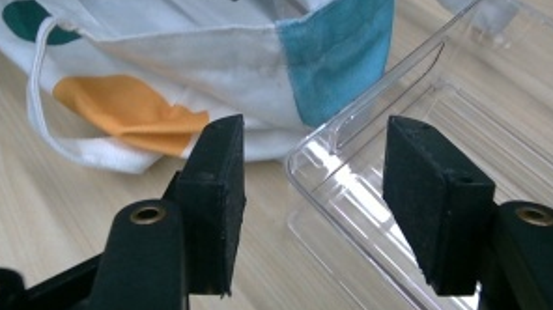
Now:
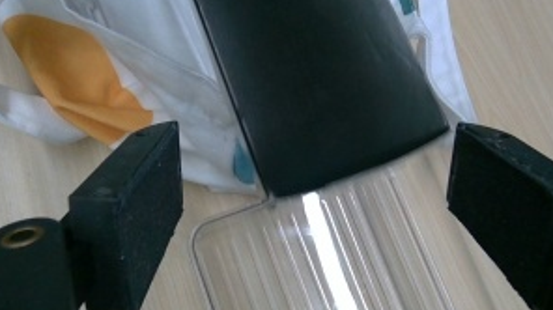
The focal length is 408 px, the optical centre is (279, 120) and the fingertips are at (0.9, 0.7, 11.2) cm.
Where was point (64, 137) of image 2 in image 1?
[138, 163]
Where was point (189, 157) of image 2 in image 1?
[255, 136]
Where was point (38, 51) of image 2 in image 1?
[89, 100]
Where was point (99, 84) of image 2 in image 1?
[151, 111]
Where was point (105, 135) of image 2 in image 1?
[174, 145]
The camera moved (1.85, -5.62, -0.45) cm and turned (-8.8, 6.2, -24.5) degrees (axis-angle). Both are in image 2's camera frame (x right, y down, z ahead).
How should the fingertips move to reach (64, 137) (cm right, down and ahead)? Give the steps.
In image 1: (138, 163)
Lens distortion: small
With the camera's turn undone = (138, 163) rotated by (8.8, -6.2, 24.5) degrees = (95, 27)
Disparity in y = 27 - 137 = -110 px
Pixels from centre = 27 - 120 = -93 px
Depth = (focal length * move down - pixels from centre * move ahead) / disparity = (408 * (-5.62) - (-93) * (-0.45)) / (-110) = (-2292.96 - 41.85) / (-110) = -2334.81 / (-110) = 21.2 cm
Right of the camera = (x - centre x) * depth / focal length = (64 - 279) * 21.2 / 408 = -11.2 cm
Down from the camera = (y - centre y) * depth / focal length = (137 - 120) * 21.2 / 408 = 0.9 cm
Offset = (right, down, depth) - fingertips = (-11.2, 0.9, 21.2) - (0.9, 0.7, 11.2) = (-12.1, 0.2, 10.0) cm
Would closing now pinch that exact spot? no
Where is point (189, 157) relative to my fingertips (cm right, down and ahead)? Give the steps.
In image 1: (255, 136)
Lens distortion: small
With the camera's turn undone = (255, 136) rotated by (8.8, -6.2, 24.5) degrees = (220, 54)
Disparity in y = 54 - 157 = -103 px
Pixels from centre = 54 - 120 = -66 px
Depth = (focal length * move down - pixels from centre * move ahead) / disparity = (408 * (-5.62) - (-66) * (-0.45)) / (-103) = (-2292.96 - 29.7) / (-103) = -2322.66 / (-103) = 22.6 cm
Right of the camera = (x - centre x) * depth / focal length = (189 - 279) * 22.6 / 408 = -5.0 cm
Down from the camera = (y - centre y) * depth / focal length = (157 - 120) * 22.6 / 408 = 2.0 cm
Offset = (right, down, depth) - fingertips = (-5.0, 2.0, 22.6) - (0.9, 0.7, 11.2) = (-5.9, 1.3, 11.4) cm
Would closing now pinch that exact spot? no
